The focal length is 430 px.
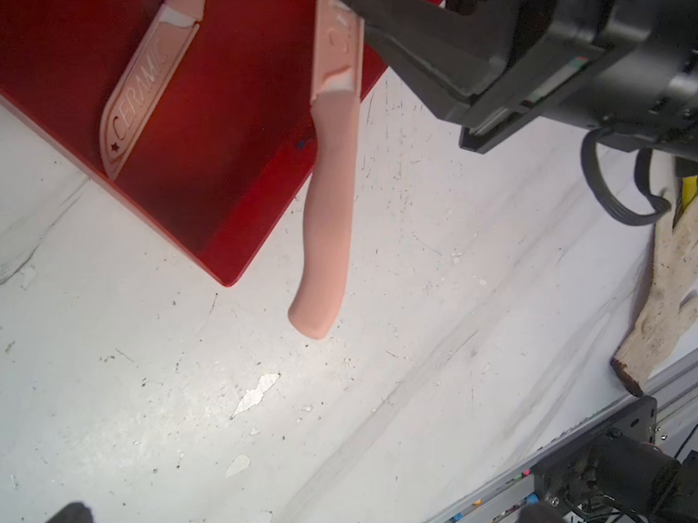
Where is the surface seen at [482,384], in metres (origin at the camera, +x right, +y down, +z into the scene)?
(0.115, 0.102, 0.382)

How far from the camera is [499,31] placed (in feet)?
0.534

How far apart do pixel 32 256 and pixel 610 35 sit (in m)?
0.253

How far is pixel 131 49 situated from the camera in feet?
0.697

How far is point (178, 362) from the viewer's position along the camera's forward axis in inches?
9.56

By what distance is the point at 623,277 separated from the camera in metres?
0.471

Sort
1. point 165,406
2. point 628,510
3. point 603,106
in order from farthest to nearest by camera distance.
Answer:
point 628,510
point 165,406
point 603,106

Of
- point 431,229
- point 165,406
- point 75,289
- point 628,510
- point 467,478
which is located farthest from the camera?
point 628,510

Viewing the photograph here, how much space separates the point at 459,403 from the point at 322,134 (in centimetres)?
27.9

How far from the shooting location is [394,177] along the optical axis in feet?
1.005

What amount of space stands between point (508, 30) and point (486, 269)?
226 millimetres

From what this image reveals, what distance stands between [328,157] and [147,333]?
0.481 feet

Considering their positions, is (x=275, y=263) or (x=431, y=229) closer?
(x=275, y=263)

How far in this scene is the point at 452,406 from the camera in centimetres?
36.7

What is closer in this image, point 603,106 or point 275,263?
point 603,106

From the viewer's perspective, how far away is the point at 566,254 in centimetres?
41.8

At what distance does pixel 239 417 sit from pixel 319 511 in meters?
0.103

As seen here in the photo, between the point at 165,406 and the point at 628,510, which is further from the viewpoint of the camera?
the point at 628,510

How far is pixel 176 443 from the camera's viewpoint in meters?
0.248

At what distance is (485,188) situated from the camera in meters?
0.353

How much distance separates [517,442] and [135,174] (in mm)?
396

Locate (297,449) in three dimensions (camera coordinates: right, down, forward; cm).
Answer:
(-3.7, 12.4, 29.2)

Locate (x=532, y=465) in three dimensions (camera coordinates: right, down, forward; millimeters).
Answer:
(182, 193, 437)
